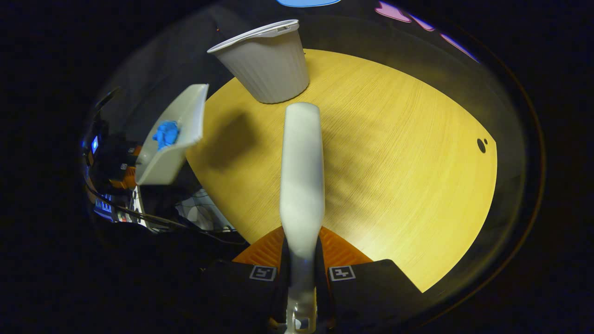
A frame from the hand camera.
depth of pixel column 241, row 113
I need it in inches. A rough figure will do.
About 13 inches.

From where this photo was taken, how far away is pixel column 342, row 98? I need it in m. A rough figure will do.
0.27 meters, roughly.

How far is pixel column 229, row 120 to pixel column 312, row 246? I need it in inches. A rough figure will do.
14 inches

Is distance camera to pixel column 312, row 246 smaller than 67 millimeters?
no

